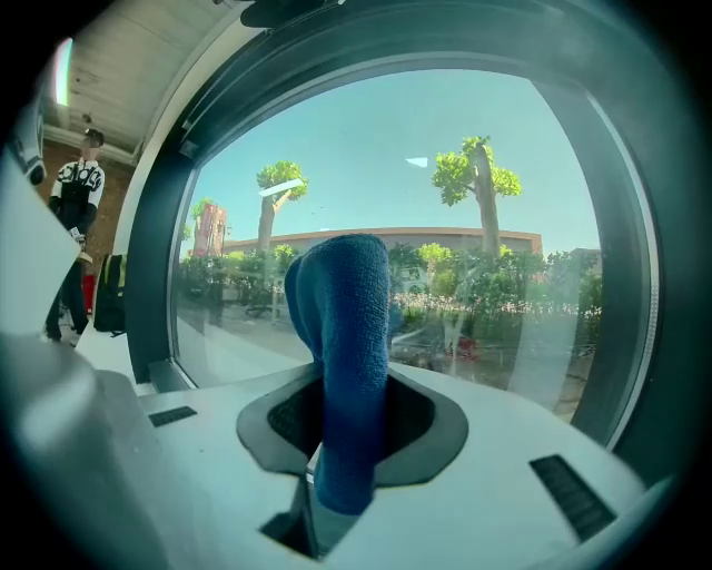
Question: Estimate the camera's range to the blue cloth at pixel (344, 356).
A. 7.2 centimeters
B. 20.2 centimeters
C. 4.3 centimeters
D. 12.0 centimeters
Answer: A. 7.2 centimeters

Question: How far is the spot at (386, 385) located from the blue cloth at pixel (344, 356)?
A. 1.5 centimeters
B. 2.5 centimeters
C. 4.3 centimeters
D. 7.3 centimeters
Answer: B. 2.5 centimeters

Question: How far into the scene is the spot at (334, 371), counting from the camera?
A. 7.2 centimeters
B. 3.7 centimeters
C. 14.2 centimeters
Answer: A. 7.2 centimeters

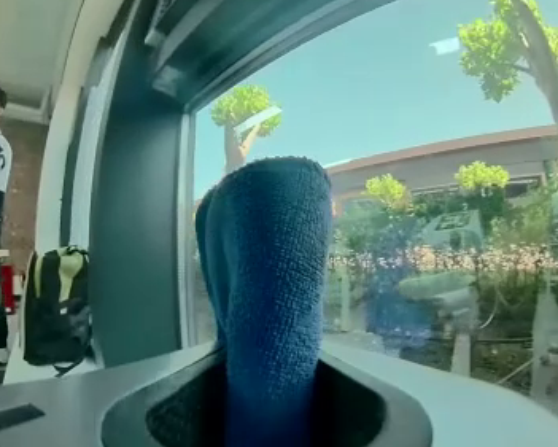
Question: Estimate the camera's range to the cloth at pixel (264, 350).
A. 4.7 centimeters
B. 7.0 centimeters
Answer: B. 7.0 centimeters

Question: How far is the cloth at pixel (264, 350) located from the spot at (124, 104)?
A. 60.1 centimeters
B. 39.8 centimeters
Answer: B. 39.8 centimeters

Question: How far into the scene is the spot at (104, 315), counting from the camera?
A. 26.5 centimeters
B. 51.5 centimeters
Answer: A. 26.5 centimeters

